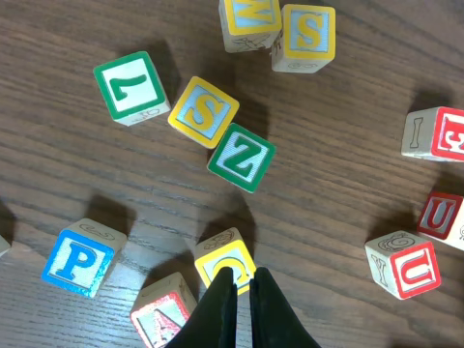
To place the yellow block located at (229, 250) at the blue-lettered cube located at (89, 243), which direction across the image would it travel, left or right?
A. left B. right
A
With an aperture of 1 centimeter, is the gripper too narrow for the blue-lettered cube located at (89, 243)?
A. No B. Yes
B
